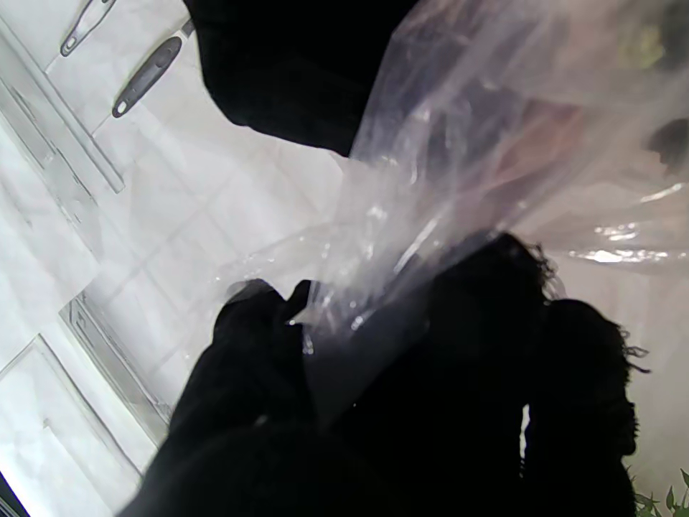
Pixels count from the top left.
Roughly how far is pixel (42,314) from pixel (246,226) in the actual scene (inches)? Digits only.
13.3
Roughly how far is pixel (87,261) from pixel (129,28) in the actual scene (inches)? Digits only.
12.6
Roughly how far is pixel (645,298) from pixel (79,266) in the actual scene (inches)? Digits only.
29.4
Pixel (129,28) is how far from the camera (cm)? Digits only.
56.1
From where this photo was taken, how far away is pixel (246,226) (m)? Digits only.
0.531
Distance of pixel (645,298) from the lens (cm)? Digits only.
42.7
